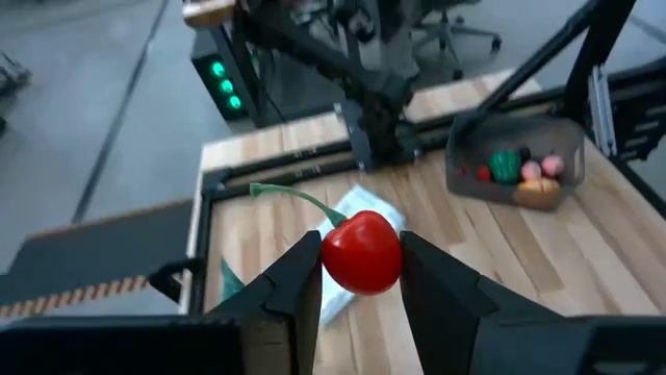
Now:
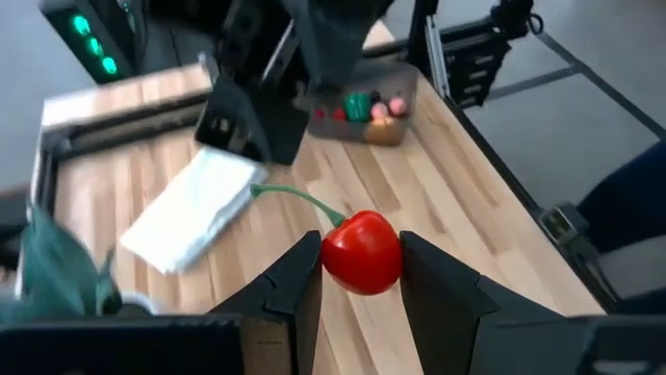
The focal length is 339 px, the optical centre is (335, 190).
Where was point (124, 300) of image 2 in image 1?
hidden
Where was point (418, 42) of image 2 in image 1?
[577, 92]
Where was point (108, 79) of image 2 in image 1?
[233, 115]
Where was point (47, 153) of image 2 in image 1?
[205, 195]
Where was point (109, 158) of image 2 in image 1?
[255, 203]
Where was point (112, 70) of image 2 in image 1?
[237, 106]
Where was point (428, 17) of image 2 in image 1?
[594, 67]
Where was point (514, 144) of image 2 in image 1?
out of view
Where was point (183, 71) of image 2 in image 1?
[320, 120]
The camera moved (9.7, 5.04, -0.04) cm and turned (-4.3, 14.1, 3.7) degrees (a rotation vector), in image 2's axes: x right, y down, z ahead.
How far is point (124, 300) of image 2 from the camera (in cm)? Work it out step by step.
Same point in image 1: hidden, so can't triangulate
Estimated depth ≈ 40.4 cm
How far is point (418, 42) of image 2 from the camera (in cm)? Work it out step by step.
Same point in image 1: (577, 92)
Lens distortion: small
With the camera's turn undone = (577, 92) rotated by (4.3, -14.1, -3.7) degrees = (466, 67)
Disparity in x = 466 − 418 = 48 px
Pixels from centre = 466 − 335 = 131 px
Depth = (focal length × move right − pixels from centre × move ahead) ÷ disparity = (339 × 9.7 − 131 × (-0.04)) ÷ 48 = (3288.3 − (-5.24)) ÷ 48 = 3293.54 ÷ 48 = 68.6 cm
